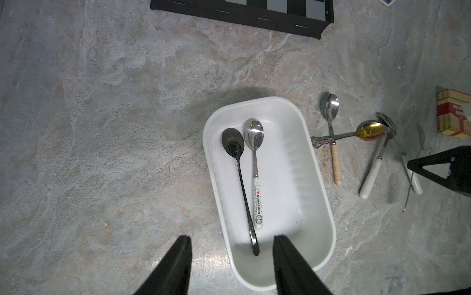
How far is the spoon @ (254, 128) from the end of the gripper fingers?
Answer: 220 millimeters
